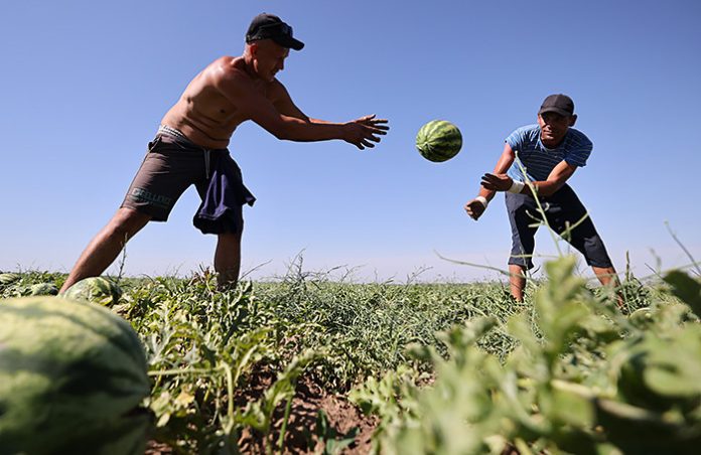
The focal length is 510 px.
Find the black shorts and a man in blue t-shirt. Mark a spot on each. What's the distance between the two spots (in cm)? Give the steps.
Black shorts: at (173, 176), depth ≈ 243.6 cm
Man in blue t-shirt: at (550, 185), depth ≈ 267.6 cm
Offset across the image ≈ 190.8 cm
Depth offset = 267.6 - 243.6 = 24.0 cm
Straight-line distance = √(offset across the image² + depth offset²) = √(190.8² + 24.0²) = 192.3 cm
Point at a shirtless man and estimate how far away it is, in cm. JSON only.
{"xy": [209, 155], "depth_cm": 252.4}
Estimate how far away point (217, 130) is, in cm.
248.8
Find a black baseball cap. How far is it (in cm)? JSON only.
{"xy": [272, 31], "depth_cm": 248.2}
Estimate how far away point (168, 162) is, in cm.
243.2
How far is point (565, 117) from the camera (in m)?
2.795
